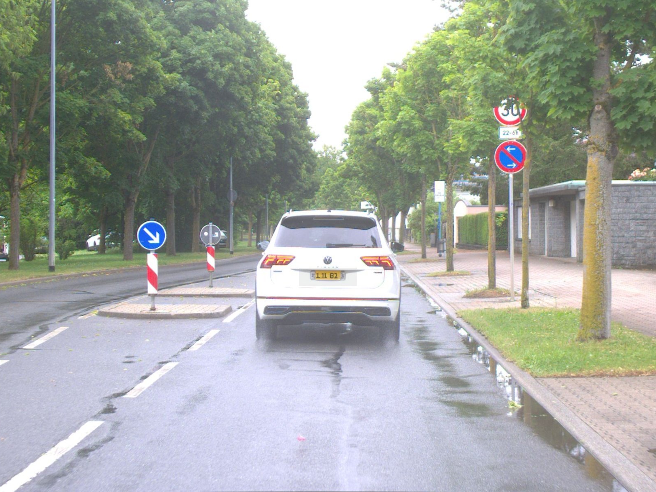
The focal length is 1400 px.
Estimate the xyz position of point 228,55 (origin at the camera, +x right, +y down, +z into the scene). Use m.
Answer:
(-3.50, -6.65, 49.23)

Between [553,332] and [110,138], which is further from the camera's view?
[110,138]

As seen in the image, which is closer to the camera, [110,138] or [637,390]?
[637,390]

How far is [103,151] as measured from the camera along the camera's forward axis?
175ft

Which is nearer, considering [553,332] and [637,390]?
[637,390]

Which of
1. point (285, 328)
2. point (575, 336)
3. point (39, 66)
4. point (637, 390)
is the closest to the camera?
point (637, 390)

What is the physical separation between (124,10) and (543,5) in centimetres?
2563

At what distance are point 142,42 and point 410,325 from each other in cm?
2714

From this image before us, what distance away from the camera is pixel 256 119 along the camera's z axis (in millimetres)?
58123

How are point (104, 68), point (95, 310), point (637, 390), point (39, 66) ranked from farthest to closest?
point (104, 68) → point (39, 66) → point (95, 310) → point (637, 390)

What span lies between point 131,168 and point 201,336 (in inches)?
1346

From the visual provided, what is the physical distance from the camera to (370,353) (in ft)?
53.5

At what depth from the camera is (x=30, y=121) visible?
137ft

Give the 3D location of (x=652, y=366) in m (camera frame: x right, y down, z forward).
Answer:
(3.08, 1.14, 13.38)

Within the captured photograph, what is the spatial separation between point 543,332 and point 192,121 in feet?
111

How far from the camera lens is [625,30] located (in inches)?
588

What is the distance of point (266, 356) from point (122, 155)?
116 ft

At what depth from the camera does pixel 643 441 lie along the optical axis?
954 centimetres

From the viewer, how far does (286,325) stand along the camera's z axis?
16976 mm

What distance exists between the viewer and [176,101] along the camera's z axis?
50070 millimetres

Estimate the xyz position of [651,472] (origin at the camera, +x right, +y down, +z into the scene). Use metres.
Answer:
(1.96, 1.36, 8.53)

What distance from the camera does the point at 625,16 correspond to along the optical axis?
14976 mm

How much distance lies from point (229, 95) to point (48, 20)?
13.8 m
